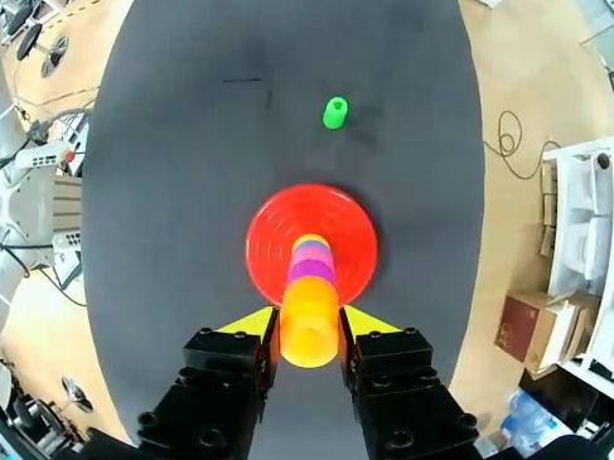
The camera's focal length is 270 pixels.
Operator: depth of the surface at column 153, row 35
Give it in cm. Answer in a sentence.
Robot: The camera is separated from the surface at column 153, row 35 by 33 cm.
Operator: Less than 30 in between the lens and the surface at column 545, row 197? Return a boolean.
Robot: False
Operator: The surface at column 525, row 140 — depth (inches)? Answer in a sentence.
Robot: Seen from the camera, the surface at column 525, row 140 lies at a depth of 42 in.
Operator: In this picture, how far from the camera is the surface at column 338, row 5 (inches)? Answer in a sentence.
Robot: The estimated depth of the surface at column 338, row 5 from the camera is 13 in.
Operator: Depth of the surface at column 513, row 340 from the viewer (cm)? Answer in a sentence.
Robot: Along the camera's viewing axis, the surface at column 513, row 340 is 102 cm out.
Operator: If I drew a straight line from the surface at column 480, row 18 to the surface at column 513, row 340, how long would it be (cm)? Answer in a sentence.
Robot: The surface at column 480, row 18 and the surface at column 513, row 340 sit about 195 cm from each other.
